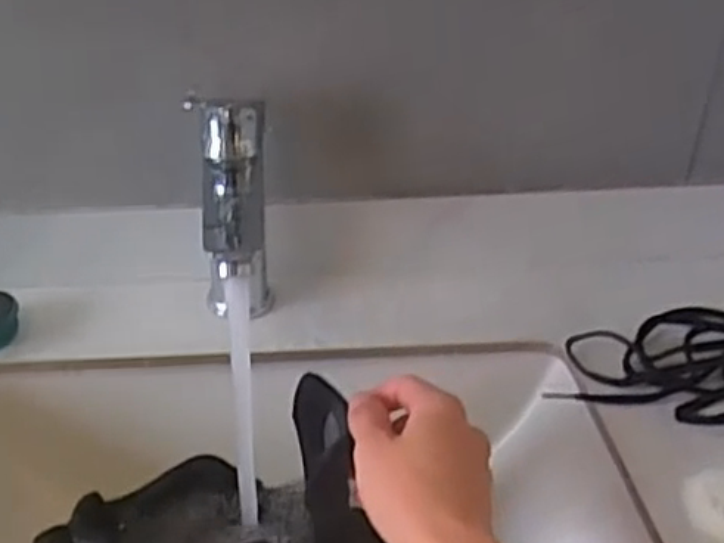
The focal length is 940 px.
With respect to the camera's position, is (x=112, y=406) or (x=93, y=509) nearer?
(x=93, y=509)

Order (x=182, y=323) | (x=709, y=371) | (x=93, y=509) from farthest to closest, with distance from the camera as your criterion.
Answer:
(x=182, y=323) > (x=709, y=371) > (x=93, y=509)

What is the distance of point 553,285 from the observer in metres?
0.690

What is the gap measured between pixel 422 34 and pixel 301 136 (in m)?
0.119

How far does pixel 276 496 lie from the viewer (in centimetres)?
60.2

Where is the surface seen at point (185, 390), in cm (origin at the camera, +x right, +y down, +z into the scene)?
(-13.5, 9.1, 70.1)

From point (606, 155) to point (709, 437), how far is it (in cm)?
20.5

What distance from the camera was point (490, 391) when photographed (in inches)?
28.04

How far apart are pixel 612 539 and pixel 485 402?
172mm

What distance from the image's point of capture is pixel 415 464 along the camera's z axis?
0.470 meters

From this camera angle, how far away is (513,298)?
69.8 centimetres

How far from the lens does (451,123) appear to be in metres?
0.723

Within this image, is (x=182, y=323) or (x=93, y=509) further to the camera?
(x=182, y=323)

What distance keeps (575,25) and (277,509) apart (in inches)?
15.07

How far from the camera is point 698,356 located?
0.641 metres

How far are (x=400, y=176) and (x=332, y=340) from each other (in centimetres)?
14.0

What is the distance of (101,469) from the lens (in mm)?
674

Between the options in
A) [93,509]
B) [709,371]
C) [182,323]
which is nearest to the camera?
[93,509]

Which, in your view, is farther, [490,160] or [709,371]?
[490,160]

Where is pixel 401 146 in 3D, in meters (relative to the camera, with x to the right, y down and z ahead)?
(0.029, -0.096, 0.735)

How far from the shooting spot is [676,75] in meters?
0.651

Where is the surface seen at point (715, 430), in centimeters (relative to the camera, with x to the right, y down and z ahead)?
(20.7, 9.4, 58.6)

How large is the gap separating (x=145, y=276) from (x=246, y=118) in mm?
157
